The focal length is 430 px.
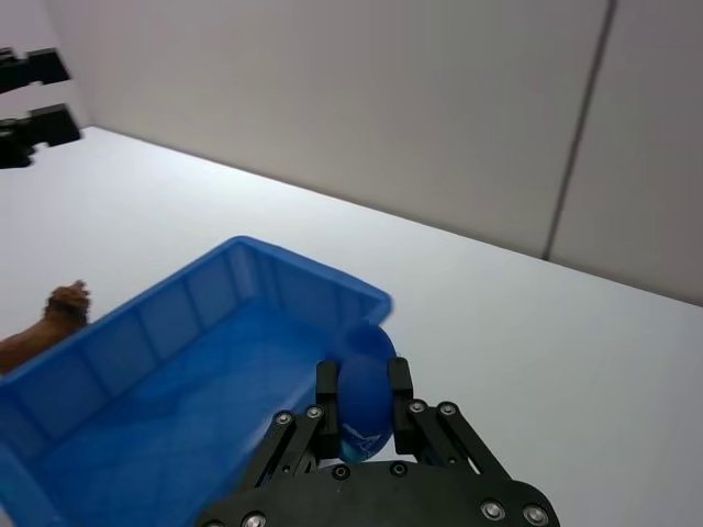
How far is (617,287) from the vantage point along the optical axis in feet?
1.417

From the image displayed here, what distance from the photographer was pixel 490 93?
0.433 m

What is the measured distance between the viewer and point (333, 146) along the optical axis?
58.9 centimetres

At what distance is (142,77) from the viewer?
75.9cm

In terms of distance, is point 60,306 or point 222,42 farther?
point 222,42

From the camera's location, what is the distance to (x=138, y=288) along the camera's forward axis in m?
0.480

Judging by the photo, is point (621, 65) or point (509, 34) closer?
point (621, 65)

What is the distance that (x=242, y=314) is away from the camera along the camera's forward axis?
1.394 ft

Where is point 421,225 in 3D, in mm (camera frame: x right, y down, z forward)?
(92, -49, 551)

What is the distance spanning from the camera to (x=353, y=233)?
545 mm

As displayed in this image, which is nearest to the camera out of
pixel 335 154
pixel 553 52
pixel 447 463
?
pixel 447 463

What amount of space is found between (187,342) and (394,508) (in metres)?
0.332

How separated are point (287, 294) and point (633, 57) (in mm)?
356

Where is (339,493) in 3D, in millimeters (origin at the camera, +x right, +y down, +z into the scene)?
(-2, 56, 105)

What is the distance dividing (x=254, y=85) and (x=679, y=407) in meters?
0.606

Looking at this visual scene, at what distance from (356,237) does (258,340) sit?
196 millimetres

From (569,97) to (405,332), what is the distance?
26.3 centimetres

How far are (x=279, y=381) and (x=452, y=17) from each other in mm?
379

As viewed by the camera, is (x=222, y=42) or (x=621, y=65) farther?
(x=222, y=42)

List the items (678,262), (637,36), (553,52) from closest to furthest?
(637,36) < (553,52) < (678,262)

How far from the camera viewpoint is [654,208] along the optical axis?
15.61 inches

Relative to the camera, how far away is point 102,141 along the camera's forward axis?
0.842 meters

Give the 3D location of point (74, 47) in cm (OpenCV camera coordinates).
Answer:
(-54.9, -43.3, 85.5)
